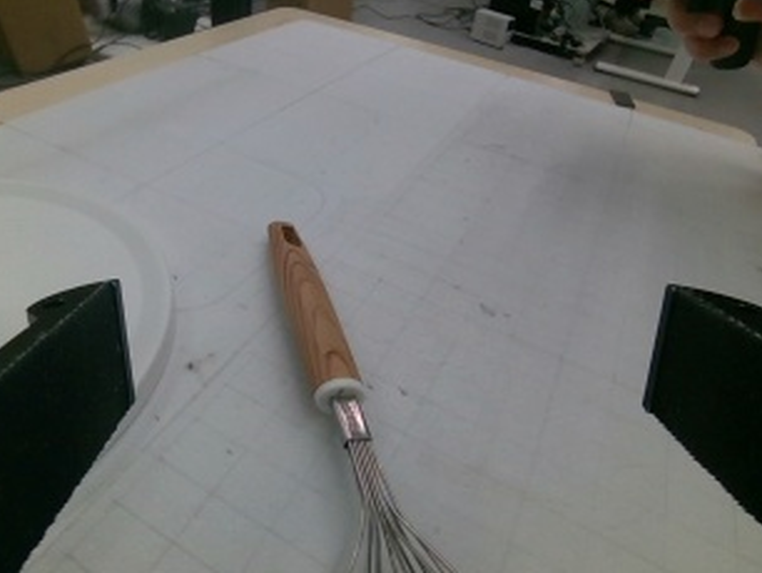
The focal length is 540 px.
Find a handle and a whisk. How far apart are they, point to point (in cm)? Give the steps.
Handle: at (310, 305), depth ≈ 23.3 cm
Whisk: at (394, 549), depth ≈ 17.3 cm
Difference across the image ≈ 8.1 cm
Depth difference = 23.3 - 17.3 = 6.0 cm
Distance = sqrt(difference across the image^2 + depth difference^2) = sqrt(8.1^2 + 6.0^2) = 10.1 cm
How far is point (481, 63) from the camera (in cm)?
64.4
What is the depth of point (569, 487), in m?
0.20
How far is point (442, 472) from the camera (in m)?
0.20
